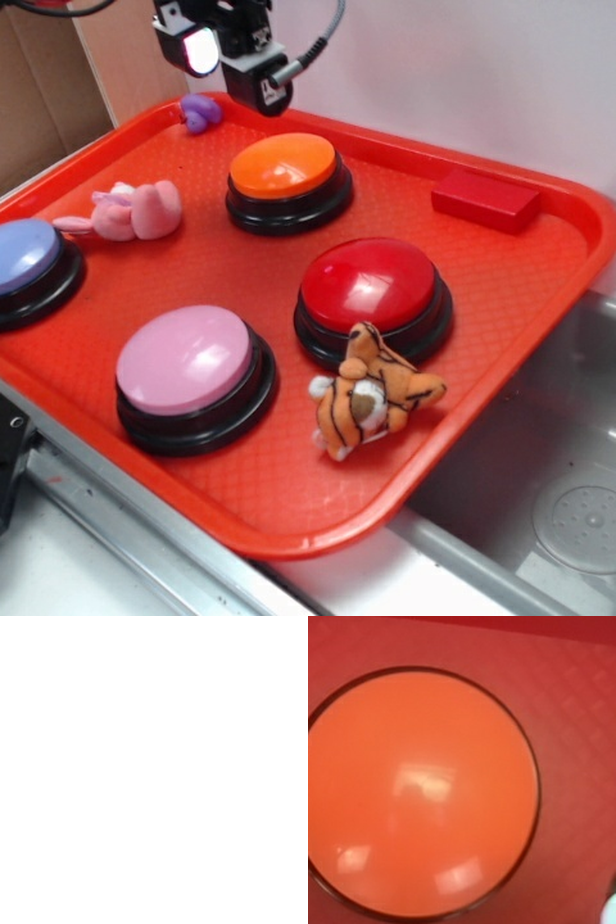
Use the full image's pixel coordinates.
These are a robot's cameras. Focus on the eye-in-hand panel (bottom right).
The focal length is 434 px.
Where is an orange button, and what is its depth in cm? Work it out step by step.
Position in the image: (412, 793)
Endpoints: (350, 900), (474, 686)
Apparent size = sqrt((474 - 350)^2 + (900 - 686)^2) = 247 px
Actual size ≈ 7.1 cm
Distance = focal length * actual size / apparent size = 434 * 7.1 / 247 = 12.5 cm
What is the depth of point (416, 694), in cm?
12.6
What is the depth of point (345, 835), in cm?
12.1
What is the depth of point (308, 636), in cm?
15.7
